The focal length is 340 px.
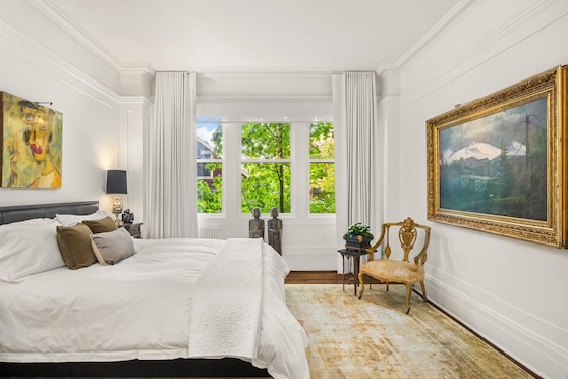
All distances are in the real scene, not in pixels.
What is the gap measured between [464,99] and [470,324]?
6.78ft

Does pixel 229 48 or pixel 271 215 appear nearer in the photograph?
pixel 229 48

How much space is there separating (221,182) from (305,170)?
136 cm

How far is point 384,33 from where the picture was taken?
12.5 feet

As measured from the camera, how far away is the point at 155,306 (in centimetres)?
200

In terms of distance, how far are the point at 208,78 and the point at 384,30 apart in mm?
2578

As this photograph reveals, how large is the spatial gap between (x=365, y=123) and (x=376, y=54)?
3.20ft

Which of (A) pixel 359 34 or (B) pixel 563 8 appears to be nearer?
(B) pixel 563 8

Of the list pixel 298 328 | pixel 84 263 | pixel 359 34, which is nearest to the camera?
pixel 298 328

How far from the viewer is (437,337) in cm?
289

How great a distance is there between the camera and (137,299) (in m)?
2.01

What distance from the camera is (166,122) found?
4.86 m

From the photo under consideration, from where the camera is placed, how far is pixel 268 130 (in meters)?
5.42

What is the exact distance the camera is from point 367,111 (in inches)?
197

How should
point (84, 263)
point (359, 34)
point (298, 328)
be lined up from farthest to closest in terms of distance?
point (359, 34) → point (84, 263) → point (298, 328)

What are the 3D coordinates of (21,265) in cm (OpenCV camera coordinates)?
(-179, 52, 224)

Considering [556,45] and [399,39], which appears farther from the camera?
[399,39]

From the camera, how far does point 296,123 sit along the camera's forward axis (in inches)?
211

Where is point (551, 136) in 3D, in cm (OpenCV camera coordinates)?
(170, -34, 222)

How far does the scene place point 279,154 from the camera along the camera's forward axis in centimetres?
545

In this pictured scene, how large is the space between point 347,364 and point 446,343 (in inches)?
36.8

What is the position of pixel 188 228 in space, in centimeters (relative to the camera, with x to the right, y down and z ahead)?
(-138, 57, 484)

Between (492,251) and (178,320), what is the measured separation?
2.51 meters
